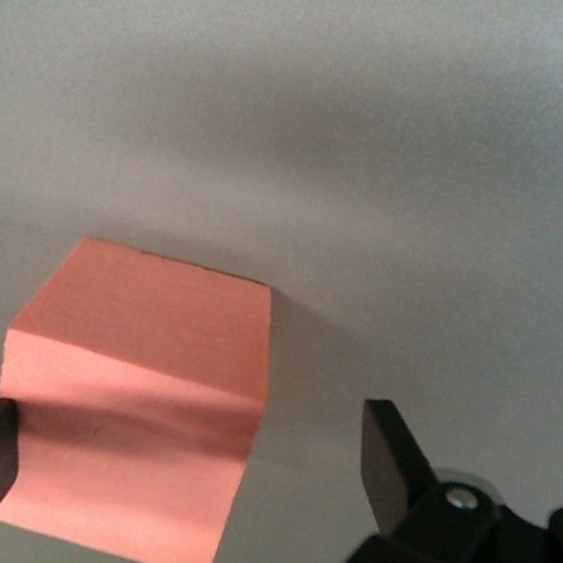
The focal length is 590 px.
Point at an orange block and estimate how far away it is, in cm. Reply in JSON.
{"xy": [135, 363], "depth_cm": 13.5}
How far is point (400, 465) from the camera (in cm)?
11.9
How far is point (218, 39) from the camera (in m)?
0.17
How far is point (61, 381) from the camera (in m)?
0.14
